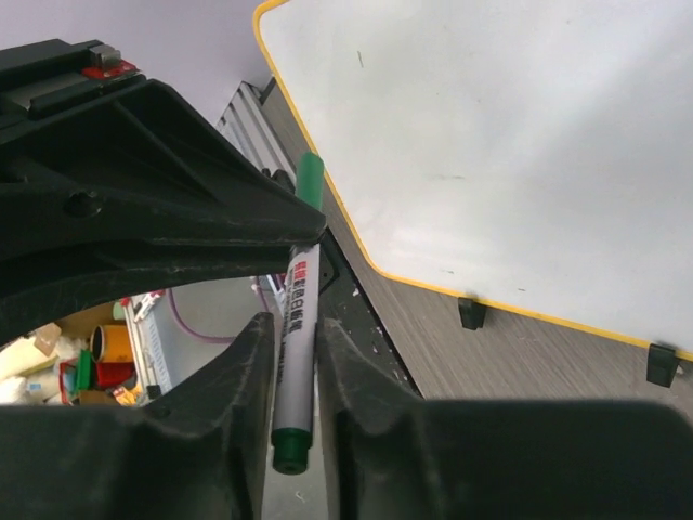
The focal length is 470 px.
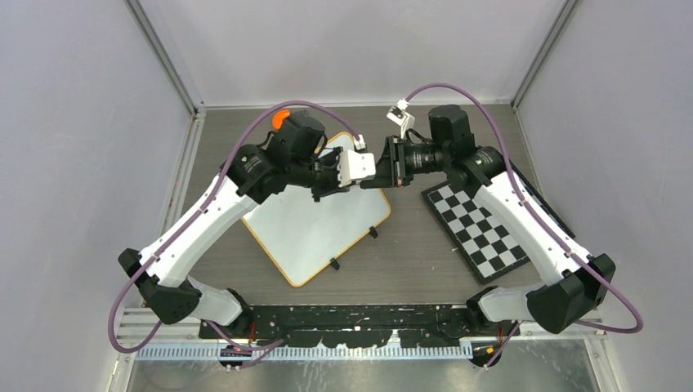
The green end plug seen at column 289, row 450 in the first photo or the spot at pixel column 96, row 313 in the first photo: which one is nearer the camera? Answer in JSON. {"result": "green end plug seen at column 289, row 450 in the first photo"}
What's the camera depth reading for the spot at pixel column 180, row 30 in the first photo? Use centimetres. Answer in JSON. {"result_cm": 66.3}
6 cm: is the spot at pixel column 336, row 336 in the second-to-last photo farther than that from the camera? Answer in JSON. {"result": true}
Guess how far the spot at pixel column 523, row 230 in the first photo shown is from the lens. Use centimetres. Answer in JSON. {"result_cm": 32.7}
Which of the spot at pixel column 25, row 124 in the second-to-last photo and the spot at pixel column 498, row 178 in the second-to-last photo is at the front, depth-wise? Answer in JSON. {"result": "spot at pixel column 25, row 124 in the second-to-last photo"}
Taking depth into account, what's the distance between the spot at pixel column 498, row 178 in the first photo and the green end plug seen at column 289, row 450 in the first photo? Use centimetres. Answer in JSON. {"result_cm": 25.2}
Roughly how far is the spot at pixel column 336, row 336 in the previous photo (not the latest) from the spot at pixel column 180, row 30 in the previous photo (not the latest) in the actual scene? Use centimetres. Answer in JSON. {"result_cm": 69.0}
